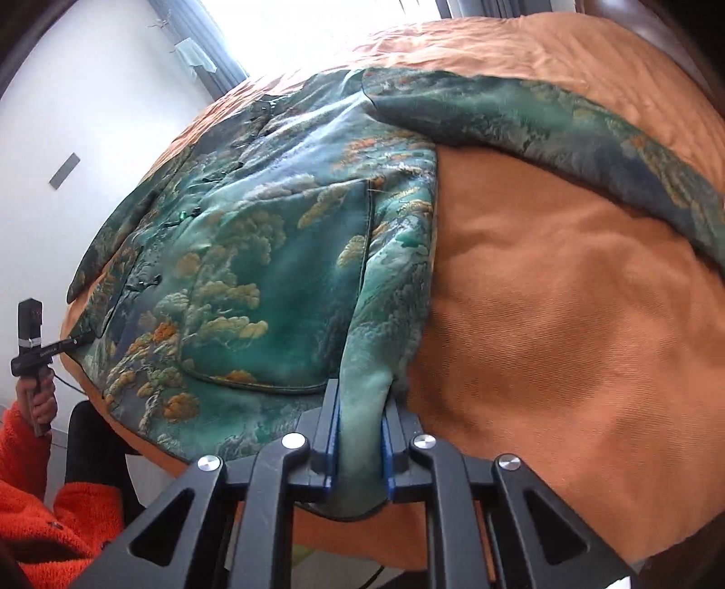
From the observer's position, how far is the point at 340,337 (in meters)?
0.134

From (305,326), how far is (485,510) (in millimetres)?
120

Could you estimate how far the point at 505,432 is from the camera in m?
0.102

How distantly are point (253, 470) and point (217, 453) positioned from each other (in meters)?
0.085

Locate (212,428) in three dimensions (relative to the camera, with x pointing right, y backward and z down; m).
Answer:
(-0.085, -0.131, 0.068)

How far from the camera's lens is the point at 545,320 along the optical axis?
0.372ft

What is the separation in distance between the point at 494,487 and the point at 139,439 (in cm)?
21.8

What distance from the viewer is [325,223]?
0.558 feet

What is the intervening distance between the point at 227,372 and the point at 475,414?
0.134 metres

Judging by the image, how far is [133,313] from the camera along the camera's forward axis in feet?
0.675

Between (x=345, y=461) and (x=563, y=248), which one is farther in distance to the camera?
(x=563, y=248)

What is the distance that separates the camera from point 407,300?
115 millimetres

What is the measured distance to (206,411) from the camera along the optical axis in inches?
5.45

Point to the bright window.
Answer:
(340, 27)

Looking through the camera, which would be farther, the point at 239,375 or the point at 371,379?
the point at 239,375

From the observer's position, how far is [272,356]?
0.468 feet

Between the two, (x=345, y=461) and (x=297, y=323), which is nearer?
(x=345, y=461)

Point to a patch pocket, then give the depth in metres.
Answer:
(281, 290), 0.160 metres

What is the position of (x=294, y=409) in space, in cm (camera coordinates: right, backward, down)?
(-3.2, -12.6, 4.9)
